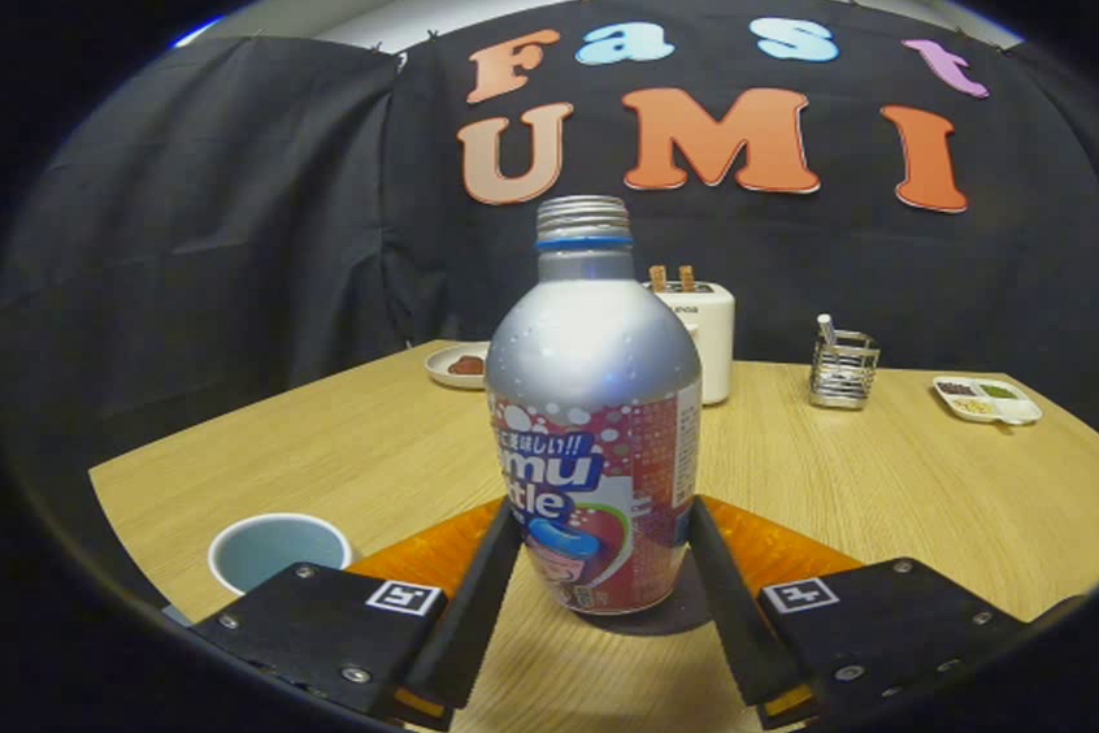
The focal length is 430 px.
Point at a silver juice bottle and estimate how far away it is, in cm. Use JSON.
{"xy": [595, 420], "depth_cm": 10.4}
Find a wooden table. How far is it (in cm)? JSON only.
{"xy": [919, 498], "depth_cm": 28.9}
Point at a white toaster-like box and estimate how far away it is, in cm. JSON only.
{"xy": [704, 333], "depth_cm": 49.6}
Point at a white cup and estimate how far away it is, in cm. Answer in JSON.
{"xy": [278, 547], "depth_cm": 15.4}
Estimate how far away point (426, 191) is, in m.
0.765
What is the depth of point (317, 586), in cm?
6.9
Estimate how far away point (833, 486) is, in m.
0.344
